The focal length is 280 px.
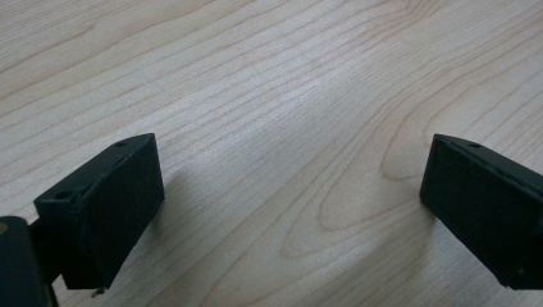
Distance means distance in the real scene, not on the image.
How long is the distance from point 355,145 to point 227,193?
0.051 m

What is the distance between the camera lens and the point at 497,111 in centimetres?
11.1

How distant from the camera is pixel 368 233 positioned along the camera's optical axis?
0.092 meters

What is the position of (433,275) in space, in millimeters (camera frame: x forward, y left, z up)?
(88, -51, -39)

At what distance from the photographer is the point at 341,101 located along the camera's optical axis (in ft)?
0.368

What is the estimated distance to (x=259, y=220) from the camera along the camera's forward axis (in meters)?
0.094

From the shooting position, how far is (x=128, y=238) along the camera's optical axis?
0.225 feet

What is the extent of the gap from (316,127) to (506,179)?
0.060 meters

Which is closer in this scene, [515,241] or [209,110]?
[515,241]

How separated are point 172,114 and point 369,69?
84 millimetres

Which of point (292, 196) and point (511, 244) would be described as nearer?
point (511, 244)

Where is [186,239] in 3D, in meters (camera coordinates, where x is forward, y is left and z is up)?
(0.091, 0.028, -0.028)

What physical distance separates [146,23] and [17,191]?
85 mm

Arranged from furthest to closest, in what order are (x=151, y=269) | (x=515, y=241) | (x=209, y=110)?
(x=209, y=110) > (x=151, y=269) > (x=515, y=241)

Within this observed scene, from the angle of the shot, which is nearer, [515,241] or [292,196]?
[515,241]

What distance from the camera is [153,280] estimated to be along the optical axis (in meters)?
0.086

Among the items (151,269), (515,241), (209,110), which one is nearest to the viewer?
(515,241)

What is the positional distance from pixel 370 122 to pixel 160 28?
0.333 feet

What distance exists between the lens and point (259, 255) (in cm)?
8.9

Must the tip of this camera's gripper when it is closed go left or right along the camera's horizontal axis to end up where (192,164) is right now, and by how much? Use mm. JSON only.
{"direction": "left", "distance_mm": 39}

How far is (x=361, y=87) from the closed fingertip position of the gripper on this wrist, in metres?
0.040

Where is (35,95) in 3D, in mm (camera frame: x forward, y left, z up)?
(112, 96, 24)

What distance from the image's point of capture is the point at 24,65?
117mm

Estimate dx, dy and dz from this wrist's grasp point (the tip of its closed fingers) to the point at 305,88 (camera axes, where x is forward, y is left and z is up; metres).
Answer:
(0.003, -0.004, 0.029)

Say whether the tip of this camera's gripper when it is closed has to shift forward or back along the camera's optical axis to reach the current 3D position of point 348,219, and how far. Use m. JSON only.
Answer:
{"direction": "back", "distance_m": 0.017}

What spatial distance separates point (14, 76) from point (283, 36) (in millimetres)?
115

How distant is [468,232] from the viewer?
0.236 ft
